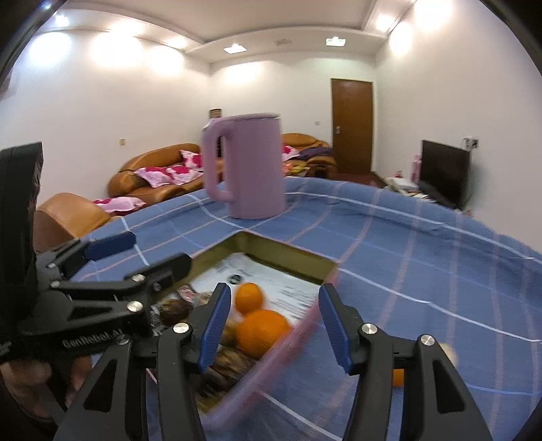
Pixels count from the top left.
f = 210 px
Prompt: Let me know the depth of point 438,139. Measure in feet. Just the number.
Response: 4.6

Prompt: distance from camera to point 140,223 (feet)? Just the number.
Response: 1.2

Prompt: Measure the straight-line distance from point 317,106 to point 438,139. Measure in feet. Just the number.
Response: 9.1

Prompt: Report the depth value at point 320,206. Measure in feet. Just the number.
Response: 1.4

